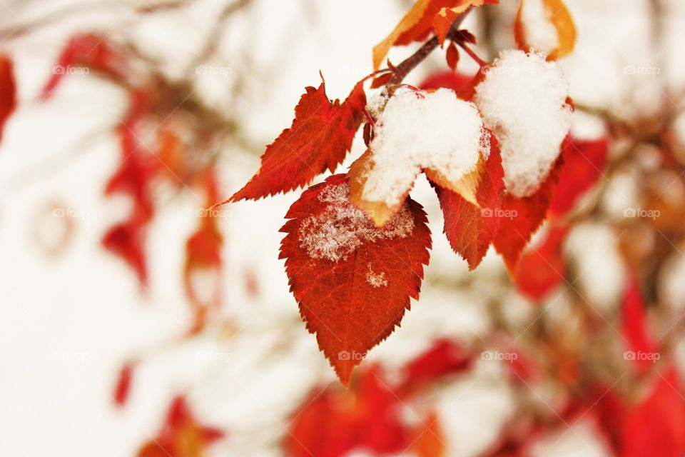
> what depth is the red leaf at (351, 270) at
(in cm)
16.0
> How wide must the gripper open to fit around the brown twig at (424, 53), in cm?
0.3
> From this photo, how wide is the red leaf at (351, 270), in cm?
3.3
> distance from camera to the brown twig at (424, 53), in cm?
16.9
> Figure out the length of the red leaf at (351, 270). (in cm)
4.9
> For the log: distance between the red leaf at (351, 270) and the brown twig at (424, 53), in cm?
5.7
